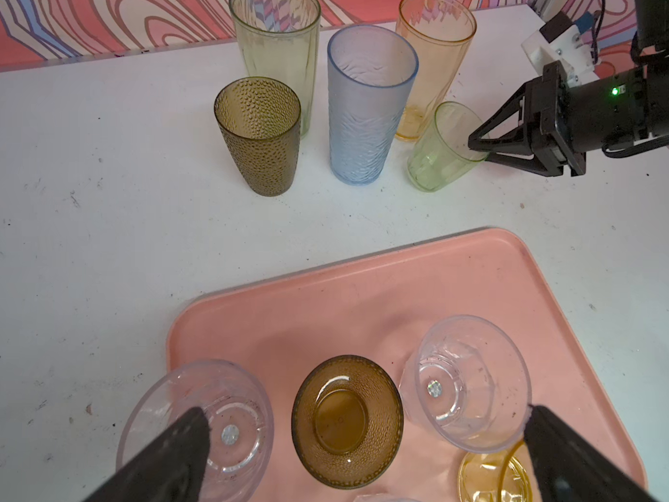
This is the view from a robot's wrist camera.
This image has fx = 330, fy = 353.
> Looking at this photo, which side of the amber tumbler at pixel [258, 108] holds the tall blue-grey tumbler at pixel [371, 58], left or right?
right
> Suppose this photo were printed on window glass so it reads correctly from indoors. Seen from indoors, is the amber tumbler at pixel [258, 108] to the left or right of the tall blue-grey tumbler at pixel [371, 58]?
left
